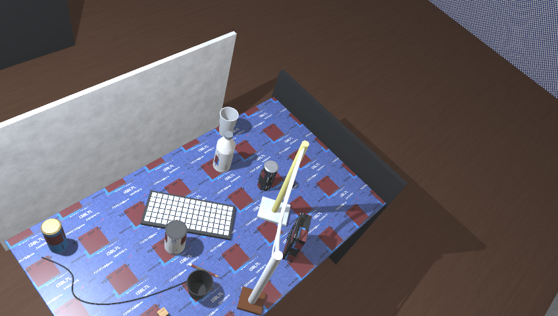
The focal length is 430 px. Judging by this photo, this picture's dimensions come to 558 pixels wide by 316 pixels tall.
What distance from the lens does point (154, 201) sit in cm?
146.9

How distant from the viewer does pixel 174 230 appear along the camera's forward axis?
1313 mm

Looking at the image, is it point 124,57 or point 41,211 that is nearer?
point 41,211

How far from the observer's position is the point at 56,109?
1.495 m

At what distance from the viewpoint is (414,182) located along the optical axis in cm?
265.2

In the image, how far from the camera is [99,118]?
5.530ft

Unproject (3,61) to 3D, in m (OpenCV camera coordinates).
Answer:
(-1.527, -0.535, 2.389)

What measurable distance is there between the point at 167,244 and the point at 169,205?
0.172 meters

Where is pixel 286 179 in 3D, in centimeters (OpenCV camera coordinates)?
(2.4, 6.9, 138.9)

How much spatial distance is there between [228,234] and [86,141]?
73.4 centimetres

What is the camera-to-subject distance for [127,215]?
1.434 metres

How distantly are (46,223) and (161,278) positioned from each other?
0.369m

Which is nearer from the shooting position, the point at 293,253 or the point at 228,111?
the point at 293,253

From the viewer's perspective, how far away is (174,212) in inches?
57.58

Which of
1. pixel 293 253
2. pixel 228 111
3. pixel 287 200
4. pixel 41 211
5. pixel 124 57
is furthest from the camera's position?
pixel 124 57

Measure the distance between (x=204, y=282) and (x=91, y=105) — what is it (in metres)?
0.790

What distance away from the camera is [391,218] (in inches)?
96.53

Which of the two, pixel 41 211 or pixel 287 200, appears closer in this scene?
pixel 287 200

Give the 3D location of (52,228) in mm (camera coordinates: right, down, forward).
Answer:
(-641, 198, 1218)

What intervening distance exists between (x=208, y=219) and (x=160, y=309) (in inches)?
13.24

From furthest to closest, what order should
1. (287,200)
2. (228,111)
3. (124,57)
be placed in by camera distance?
(124,57) > (228,111) > (287,200)

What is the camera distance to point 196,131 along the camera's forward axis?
2309 millimetres

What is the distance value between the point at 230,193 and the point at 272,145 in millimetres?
298
